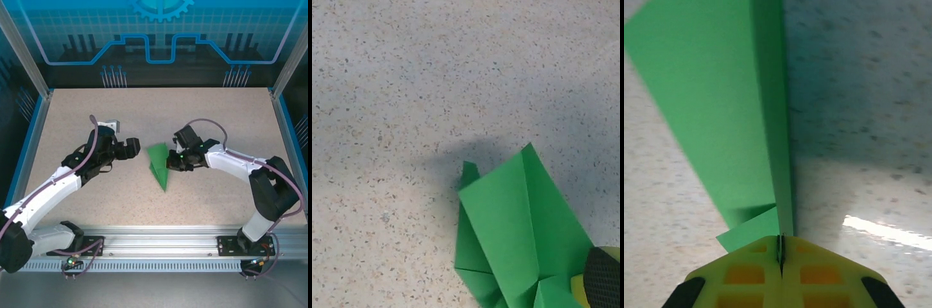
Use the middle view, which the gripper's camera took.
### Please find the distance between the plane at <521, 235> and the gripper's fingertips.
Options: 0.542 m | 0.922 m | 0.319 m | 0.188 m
0.188 m

